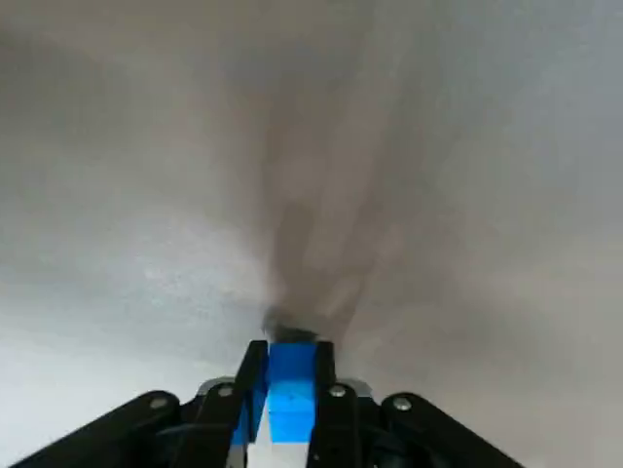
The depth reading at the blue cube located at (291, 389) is 13.4 cm.
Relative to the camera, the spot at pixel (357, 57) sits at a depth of 10.9 cm.
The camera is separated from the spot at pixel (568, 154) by 12.0 cm.
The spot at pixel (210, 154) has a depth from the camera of 12.4 cm.
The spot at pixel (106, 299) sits 15.3 cm from the camera.
